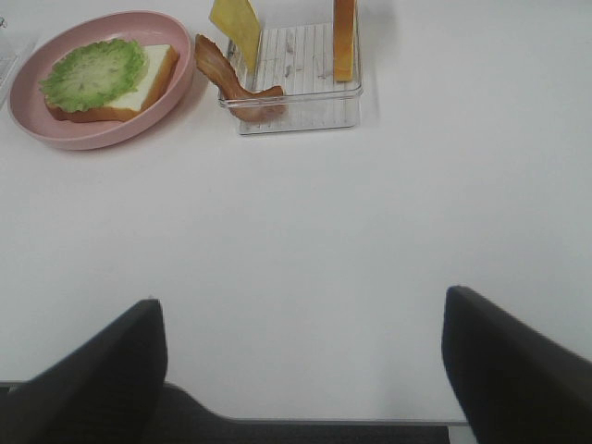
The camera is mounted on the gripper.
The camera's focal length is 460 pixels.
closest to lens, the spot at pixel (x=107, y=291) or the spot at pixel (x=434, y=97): the spot at pixel (x=107, y=291)
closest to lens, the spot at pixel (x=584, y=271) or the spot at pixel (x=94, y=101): the spot at pixel (x=584, y=271)
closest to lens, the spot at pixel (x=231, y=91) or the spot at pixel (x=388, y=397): the spot at pixel (x=388, y=397)
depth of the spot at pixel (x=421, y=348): 32.1 cm
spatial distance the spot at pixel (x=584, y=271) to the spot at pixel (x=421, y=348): 13.2 cm
